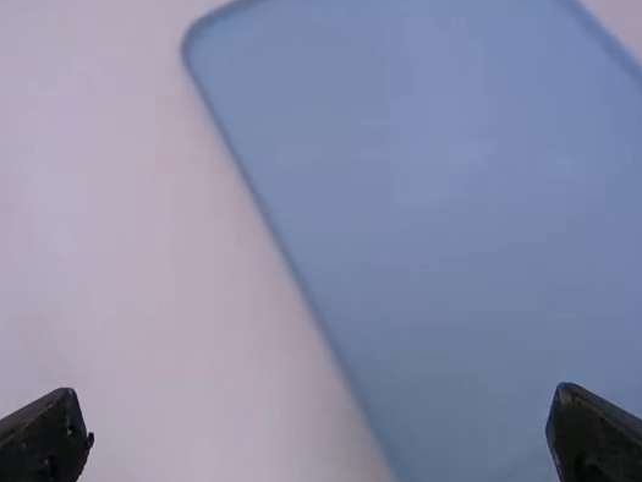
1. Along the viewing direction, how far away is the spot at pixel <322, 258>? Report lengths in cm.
31.2 centimeters.
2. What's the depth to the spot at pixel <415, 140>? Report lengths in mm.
331 millimeters.
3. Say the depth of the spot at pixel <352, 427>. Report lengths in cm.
28.2 centimeters.
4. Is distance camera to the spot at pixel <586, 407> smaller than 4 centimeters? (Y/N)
N.
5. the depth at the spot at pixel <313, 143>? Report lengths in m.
0.338 meters.
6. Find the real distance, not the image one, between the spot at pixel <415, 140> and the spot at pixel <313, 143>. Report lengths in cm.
7.0 centimeters.
